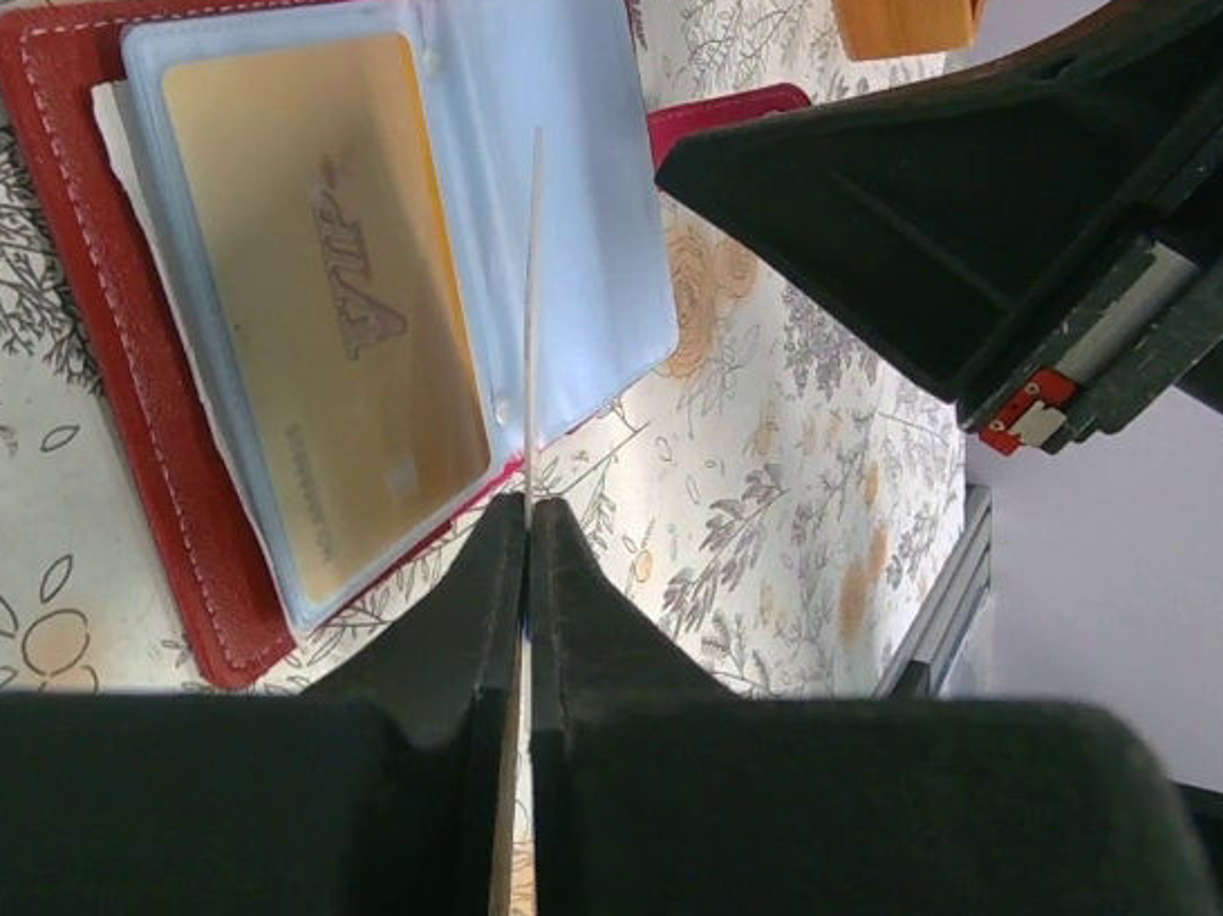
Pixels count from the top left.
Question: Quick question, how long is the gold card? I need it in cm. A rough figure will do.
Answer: Around 8 centimetres long.

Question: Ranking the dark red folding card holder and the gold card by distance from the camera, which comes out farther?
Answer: The farther one is the gold card.

